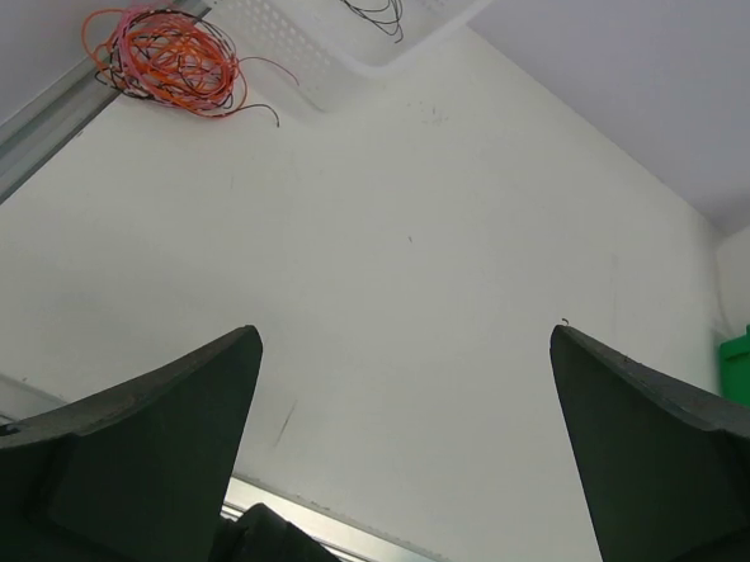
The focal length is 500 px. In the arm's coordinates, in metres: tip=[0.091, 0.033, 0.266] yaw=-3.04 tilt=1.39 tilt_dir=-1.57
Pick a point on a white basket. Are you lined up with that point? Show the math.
White basket: pixel (283, 10)
Going straight down, the gripper lands at: (214, 457)
Error right in the picture ≈ -0.021 m, ignoring height (the point only appears right of the landing spot because of the viewpoint)
Error up in the picture ≈ 0.348 m
Picture right, in the arm's axes = (cos(yaw), sin(yaw)) = (cos(-3.04), sin(-3.04)) = (-0.995, -0.101)
Picture up, in the arm's axes = (-sin(yaw), cos(yaw)) = (0.101, -0.995)
Move = error right × picture right + error up × picture up = -0.021 × (-0.995, -0.101) + 0.348 × (0.101, -0.995) = (0.056, -0.344) m
New position = tip + move = (0.091, 0.033) + (0.056, -0.344) = (0.147, -0.311) m
Length of the move = √(0.056² + (-0.344)²) = 0.349 m
Lined up (within 0.02 m)? 0.349 ≥ 0.02, so no
